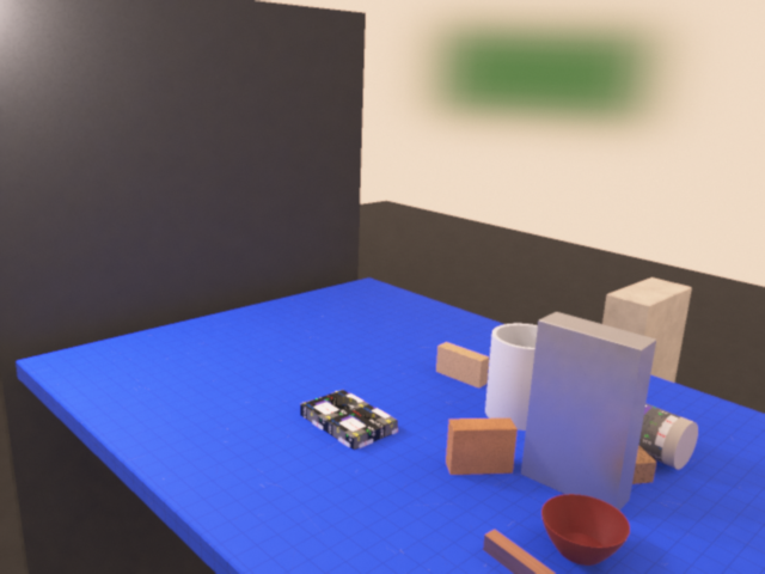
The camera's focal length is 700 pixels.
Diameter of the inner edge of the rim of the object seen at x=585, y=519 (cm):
8.0
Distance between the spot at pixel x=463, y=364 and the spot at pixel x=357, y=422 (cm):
22.3
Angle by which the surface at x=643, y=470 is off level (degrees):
90
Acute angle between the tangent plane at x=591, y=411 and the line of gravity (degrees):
0
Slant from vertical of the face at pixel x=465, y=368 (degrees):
0
